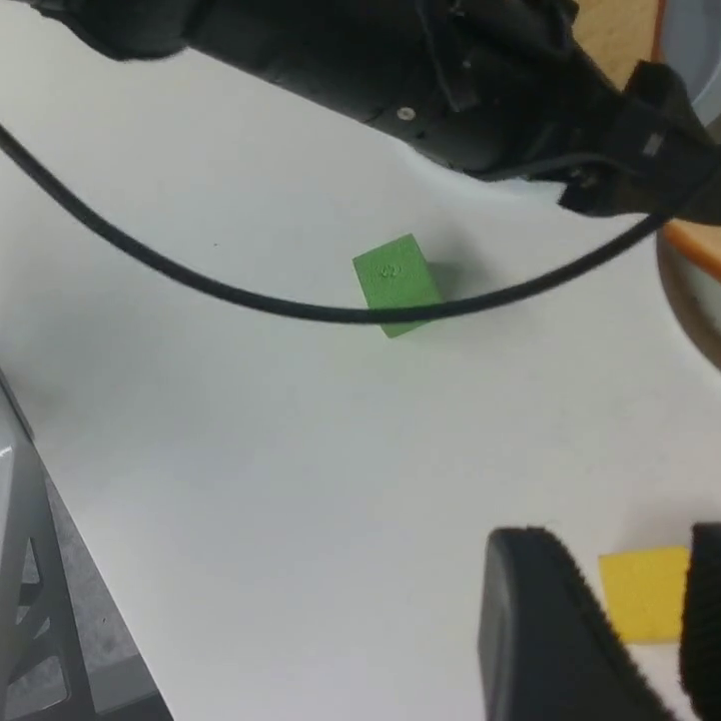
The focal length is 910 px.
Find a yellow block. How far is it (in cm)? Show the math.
Location: (645, 574)
Edge pixels: (643, 551), (651, 642)
Span in pixels = sqrt((651 - 643)^2 + (642 - 551)^2) = 91 px
Real span ≈ 3.6 cm
Distance = focal length * real span / span in pixels = 910 * 3.6 / 91 = 36.0 cm
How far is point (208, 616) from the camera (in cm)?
48.2
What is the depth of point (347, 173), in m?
0.546
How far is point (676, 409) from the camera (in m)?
0.425
